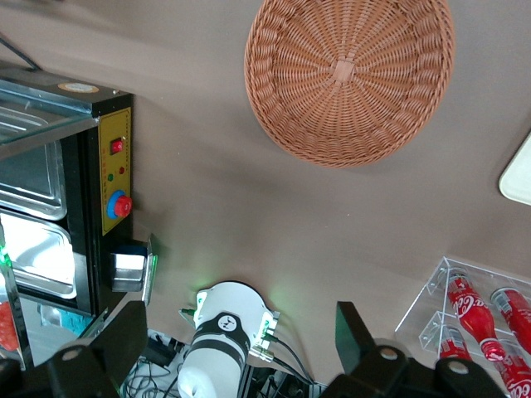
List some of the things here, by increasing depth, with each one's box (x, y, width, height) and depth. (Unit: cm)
1. round wicker basket: [245, 0, 209, 167]; 50.6 cm
2. red soda bottle: [447, 268, 57, 94]; 52.7 cm
3. red soda bottle: [439, 324, 33, 37]; 55.3 cm
4. metal tray: [0, 141, 66, 80]; 57.5 cm
5. red soda bottle: [491, 288, 40, 65]; 58.6 cm
6. metal tray: [0, 210, 76, 88]; 65.8 cm
7. clear acrylic container: [395, 257, 136, 133]; 70.6 cm

